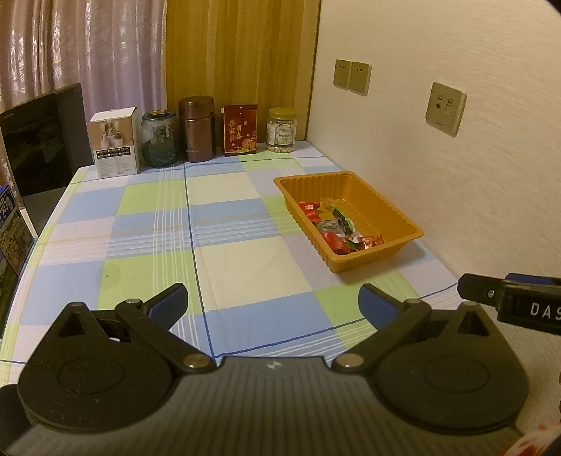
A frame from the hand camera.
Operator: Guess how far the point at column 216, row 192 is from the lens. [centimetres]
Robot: It's 63.4 centimetres away.
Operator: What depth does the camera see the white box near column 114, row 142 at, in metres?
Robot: Somewhere near 0.614 metres.
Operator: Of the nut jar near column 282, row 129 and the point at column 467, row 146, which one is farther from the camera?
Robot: the nut jar near column 282, row 129
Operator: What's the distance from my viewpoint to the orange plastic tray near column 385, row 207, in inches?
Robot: The depth is 20.4 inches.
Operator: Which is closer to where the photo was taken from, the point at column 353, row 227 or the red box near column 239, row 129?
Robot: The point at column 353, row 227 is nearer.
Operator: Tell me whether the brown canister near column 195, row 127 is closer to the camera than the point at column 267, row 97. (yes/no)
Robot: yes
